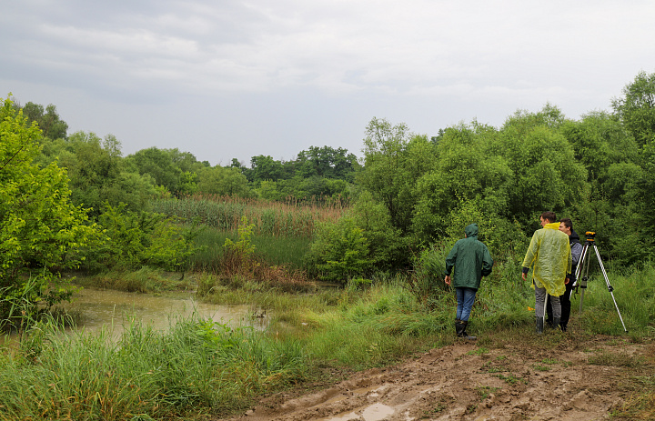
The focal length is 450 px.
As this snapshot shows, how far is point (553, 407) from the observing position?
13.3 ft

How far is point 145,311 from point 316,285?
5.94 m

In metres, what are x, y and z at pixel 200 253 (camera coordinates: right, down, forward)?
(-4.65, 1.57, 16.59)

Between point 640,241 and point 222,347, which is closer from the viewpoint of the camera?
point 222,347

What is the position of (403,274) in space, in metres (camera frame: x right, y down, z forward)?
(2.43, 2.04, 14.52)

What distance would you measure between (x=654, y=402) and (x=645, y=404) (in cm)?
8

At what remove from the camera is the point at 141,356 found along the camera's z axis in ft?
15.4

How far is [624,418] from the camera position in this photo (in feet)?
12.1

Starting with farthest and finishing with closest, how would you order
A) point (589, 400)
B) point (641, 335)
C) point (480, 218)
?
1. point (480, 218)
2. point (641, 335)
3. point (589, 400)

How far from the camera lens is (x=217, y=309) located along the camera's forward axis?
437 inches

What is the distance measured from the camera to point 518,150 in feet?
55.9

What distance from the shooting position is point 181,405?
438 centimetres

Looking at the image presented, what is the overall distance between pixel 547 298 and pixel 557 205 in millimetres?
12181

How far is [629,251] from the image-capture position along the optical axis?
13586 millimetres

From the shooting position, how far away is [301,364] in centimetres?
567

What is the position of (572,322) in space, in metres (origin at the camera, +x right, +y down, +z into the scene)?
(3.99, 1.82, 7.38)

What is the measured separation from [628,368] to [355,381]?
3045 mm

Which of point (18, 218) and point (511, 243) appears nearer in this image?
point (18, 218)

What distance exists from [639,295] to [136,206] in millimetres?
14761

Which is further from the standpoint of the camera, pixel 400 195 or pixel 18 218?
pixel 400 195

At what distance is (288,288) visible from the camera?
575 inches

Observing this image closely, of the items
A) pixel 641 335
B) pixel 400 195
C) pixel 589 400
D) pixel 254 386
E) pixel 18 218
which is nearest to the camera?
pixel 589 400

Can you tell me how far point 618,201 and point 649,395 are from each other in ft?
59.4
